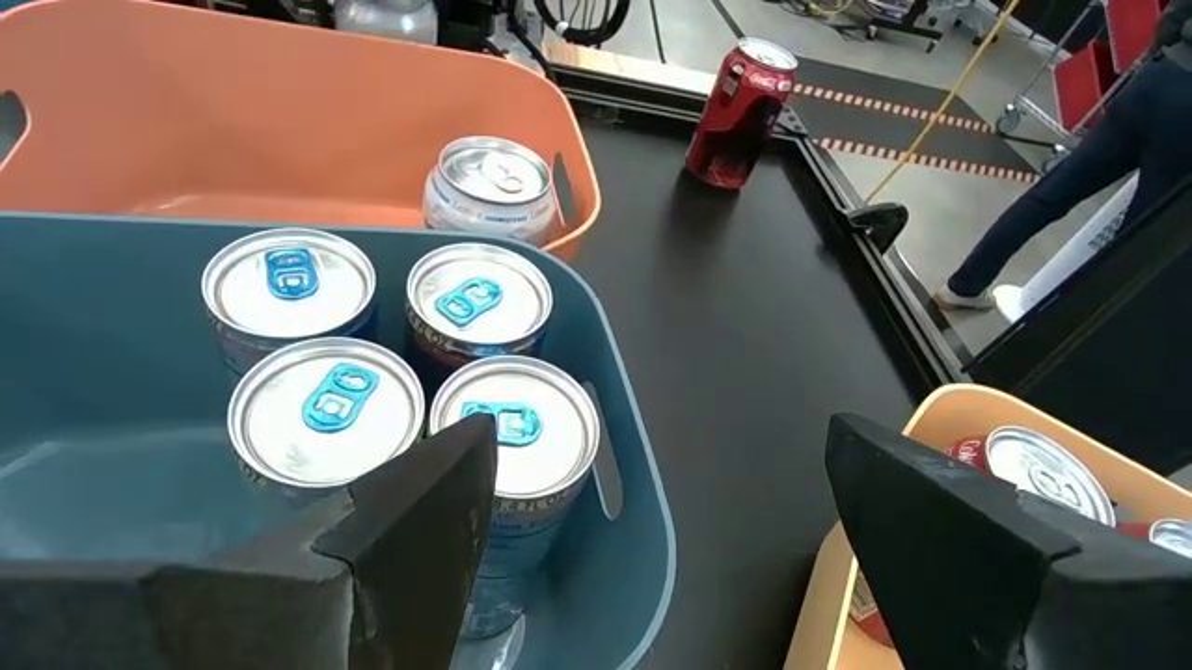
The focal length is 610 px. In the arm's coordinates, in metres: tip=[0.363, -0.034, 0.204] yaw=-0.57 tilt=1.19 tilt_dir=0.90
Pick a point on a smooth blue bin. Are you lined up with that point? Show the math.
Smooth blue bin: at (105, 335)
Spot straight below the gripper: below the picture
Gap right in the picture ≈ -0.192 m
Gap up in the picture ≈ 0.112 m
Picture right, in the arm's axes = (cos(yaw), sin(yaw)) = (cos(-0.57), sin(-0.57)) = (0.842, -0.540)
Picture up, in the arm's axes = (-sin(yaw), cos(yaw)) = (0.540, 0.842)
Move = gap right × picture right + gap up × picture up = -0.192 × (0.842, -0.540) + 0.112 × (0.540, 0.842) = (-0.101, 0.198) m
New position = tip + move = (0.363, -0.034) + (-0.101, 0.198) = (0.262, 0.164) m
Distance to move = √((-0.101)² + 0.198²) = 0.222 m
Lined up (within 0.02 m)? 0.222 ≥ 0.02, so no
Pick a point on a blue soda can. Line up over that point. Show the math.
Blue soda can: at (511, 388)
Spot straight below the gripper: below the picture
Gap right in the picture ≈ -0.026 m
Gap up in the picture ≈ 0.062 m
Picture right, in the arm's axes = (cos(yaw), sin(yaw)) = (cos(-0.57), sin(-0.57)) = (0.842, -0.540)
Picture up, in the arm's axes = (-sin(yaw), cos(yaw)) = (0.540, 0.842)
Move = gap right × picture right + gap up × picture up = -0.026 × (0.842, -0.540) + 0.062 × (0.540, 0.842) = (0.012, 0.066) m
New position = tip + move = (0.363, -0.034) + (0.012, 0.066) = (0.375, 0.032) m
Distance to move = √(0.012² + 0.066²) = 0.067 m
Lined up before moving (within 0.02 m)? 0.067 ≥ 0.02, so no
